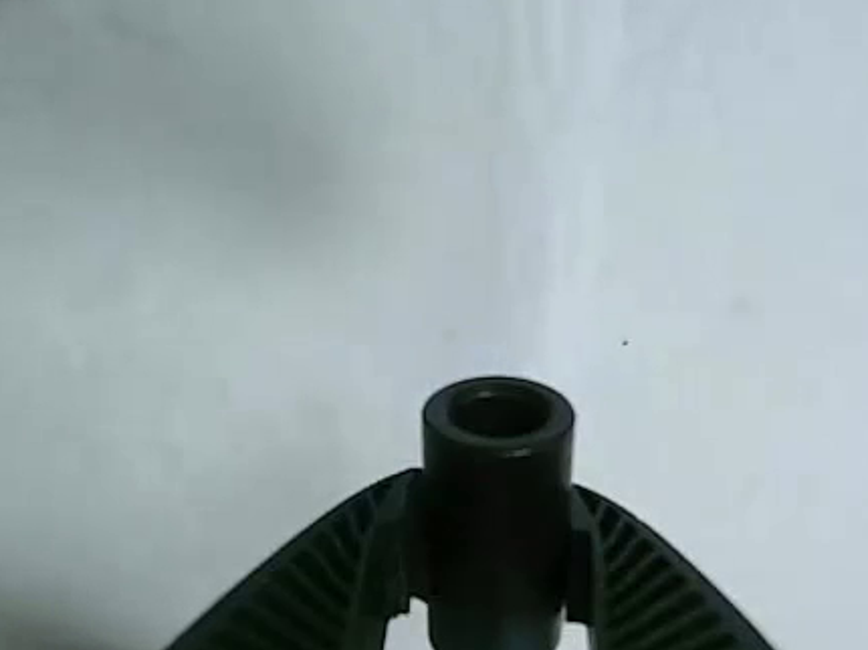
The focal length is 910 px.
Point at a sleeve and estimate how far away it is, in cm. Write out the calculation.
Position in the image: (501, 590)
Edge pixels: (417, 520), (574, 533)
Apparent size = √((574 − 417)² + (533 − 520)²) = 158 px
True size ≈ 2.3 cm
Distance = focal length × true size ÷ apparent size = 910 × 2.3 ÷ 158 = 13.2 cm
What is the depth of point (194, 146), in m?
0.182
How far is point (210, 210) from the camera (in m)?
0.187
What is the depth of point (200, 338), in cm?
19.7
